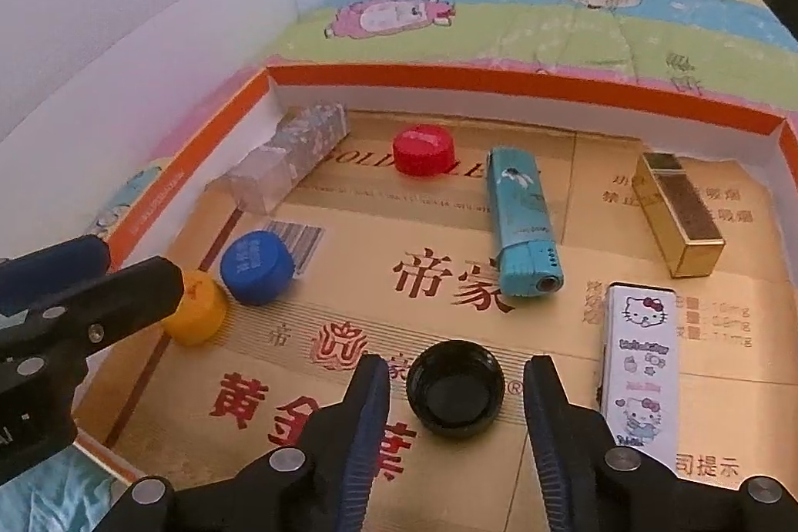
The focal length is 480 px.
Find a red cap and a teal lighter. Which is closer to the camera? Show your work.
Red cap: at (423, 151), depth ≈ 22.1 cm
Teal lighter: at (519, 220), depth ≈ 17.9 cm
Comparison: 17.9 < 22.1
Answer: teal lighter
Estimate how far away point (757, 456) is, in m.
0.12
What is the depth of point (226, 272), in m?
0.17
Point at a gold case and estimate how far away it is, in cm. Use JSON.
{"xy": [681, 224], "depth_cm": 16.8}
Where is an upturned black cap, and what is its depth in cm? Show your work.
Pixel: (455, 388)
Edges: (412, 410), (501, 368)
Span in the image = √((501 − 412)² + (410 − 368)²) = 98 px
Physical span ≈ 3.0 cm
Depth = focal length × physical span / span in the image = 480 × 3.0 / 98 = 14.7 cm
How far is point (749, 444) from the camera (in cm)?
12.9
